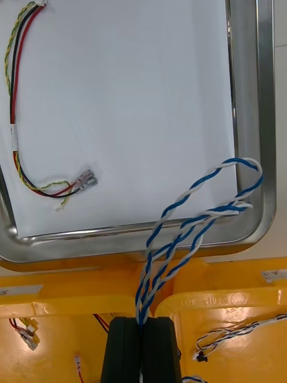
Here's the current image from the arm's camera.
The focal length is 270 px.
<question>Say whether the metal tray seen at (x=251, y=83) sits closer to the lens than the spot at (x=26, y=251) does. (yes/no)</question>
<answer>yes</answer>
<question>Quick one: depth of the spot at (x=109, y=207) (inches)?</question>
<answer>about 9.7 in</answer>
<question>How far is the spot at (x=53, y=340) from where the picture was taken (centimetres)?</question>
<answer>about 29.7 cm</answer>
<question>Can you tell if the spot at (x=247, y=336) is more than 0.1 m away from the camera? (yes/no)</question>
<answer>yes</answer>
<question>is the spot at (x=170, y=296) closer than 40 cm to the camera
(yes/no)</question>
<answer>yes</answer>
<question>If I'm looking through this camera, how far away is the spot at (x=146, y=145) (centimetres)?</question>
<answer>about 23.0 cm</answer>
